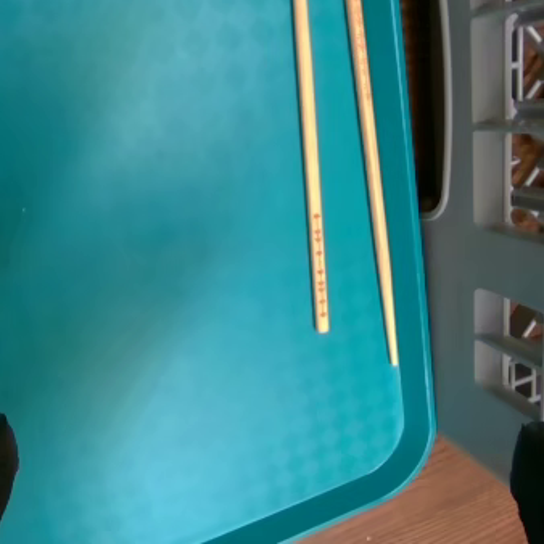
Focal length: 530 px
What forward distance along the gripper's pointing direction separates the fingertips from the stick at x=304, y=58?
Looks like 8.6in.

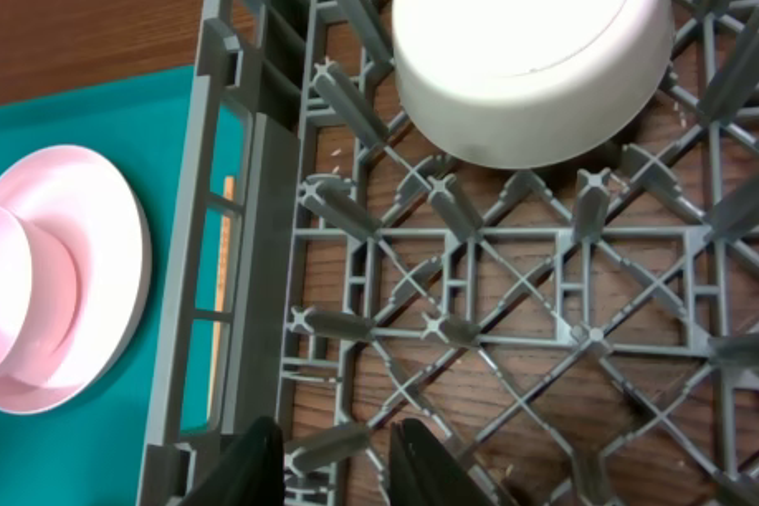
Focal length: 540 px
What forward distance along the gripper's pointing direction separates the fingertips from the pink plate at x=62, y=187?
Looks like 12.0in.

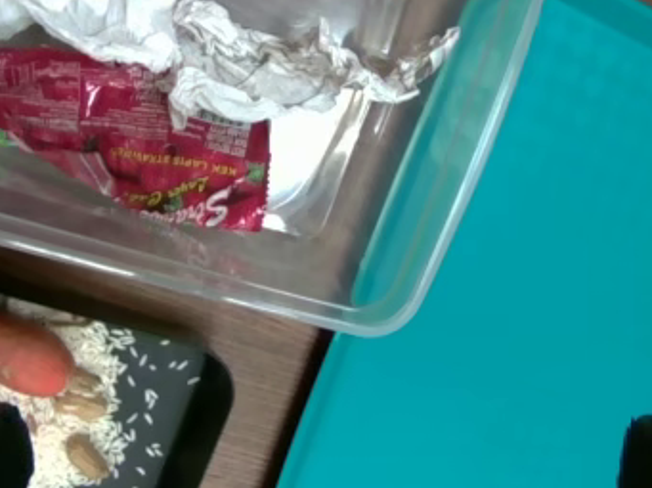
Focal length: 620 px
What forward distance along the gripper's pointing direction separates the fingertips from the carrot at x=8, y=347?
Looks like 5.7in.

